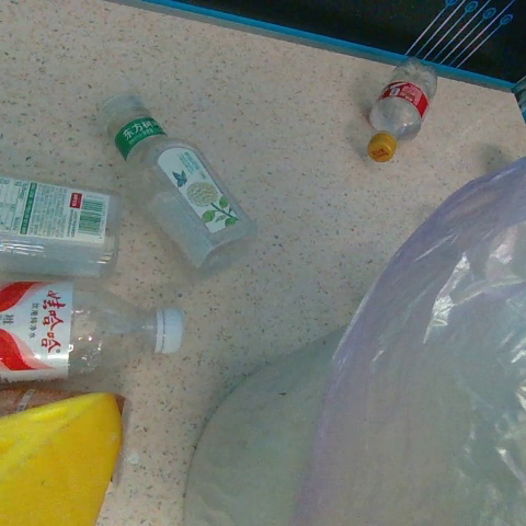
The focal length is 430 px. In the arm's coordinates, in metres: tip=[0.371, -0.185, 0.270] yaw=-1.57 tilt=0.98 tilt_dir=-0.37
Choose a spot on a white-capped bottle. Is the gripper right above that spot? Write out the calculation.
White-capped bottle: pixel (14, 331)
Spot straight below the gripper: (135, 436)
Offset right in the picture: about -0.082 m
Offset up in the picture: about 0.052 m
Picture right, in the arm's axes = (cos(yaw), sin(yaw)) = (cos(-1.57), sin(-1.57)) = (0.001, -1.000)
Picture up, in the arm's axes = (-sin(yaw), cos(yaw)) = (1.000, 0.001)
Move = offset right * picture right + offset up * picture up = -0.082 * (0.001, -1.000) + 0.052 * (1.000, 0.001) = (0.052, 0.082) m
New position = tip + move = (0.371, -0.185) + (0.052, 0.082) = (0.423, -0.103) m
Length of the move = sqrt(0.052^2 + 0.082^2) = 0.097 m
Lined up (within 0.02 m)? 0.097 >= 0.02, so no
